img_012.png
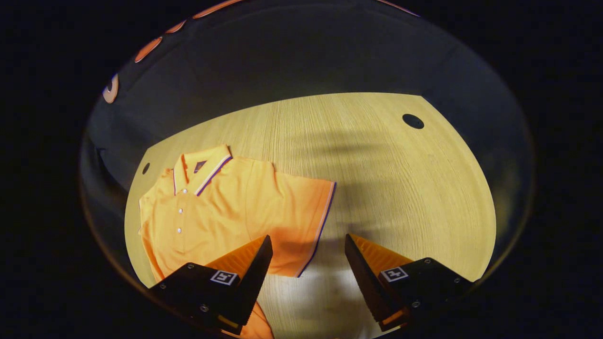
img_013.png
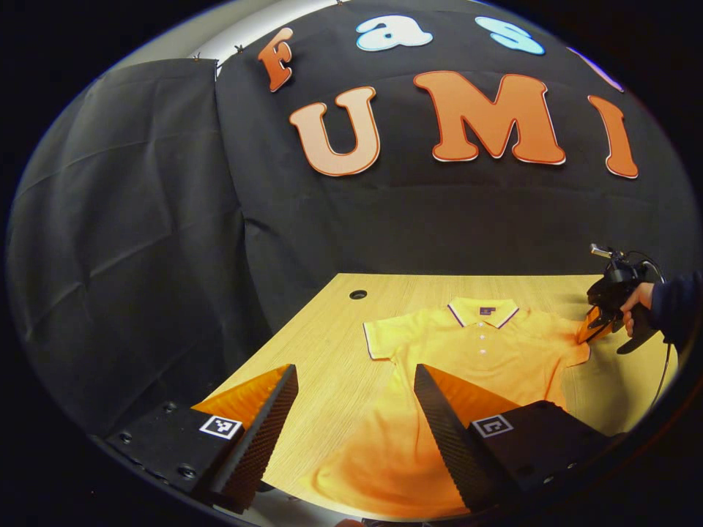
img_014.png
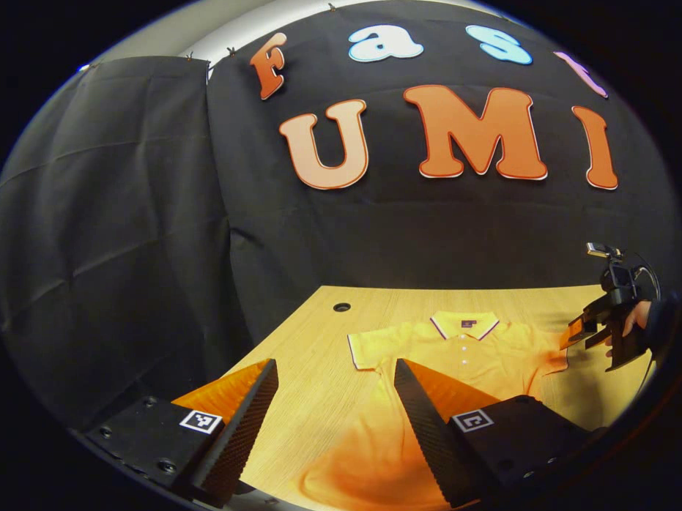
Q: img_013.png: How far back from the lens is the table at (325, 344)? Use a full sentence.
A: The distance between the lens and the table at (325, 344) is 510 mm.
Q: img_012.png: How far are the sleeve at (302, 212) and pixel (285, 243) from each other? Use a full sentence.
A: The Euclidean distance from the sleeve at (302, 212) to pixel (285, 243) measures 50 mm.
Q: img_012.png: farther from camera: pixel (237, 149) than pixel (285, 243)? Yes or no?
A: Yes
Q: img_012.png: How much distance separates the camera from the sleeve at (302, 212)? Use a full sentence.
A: As far as I can tell, the sleeve at (302, 212) is 187 mm from the camera.
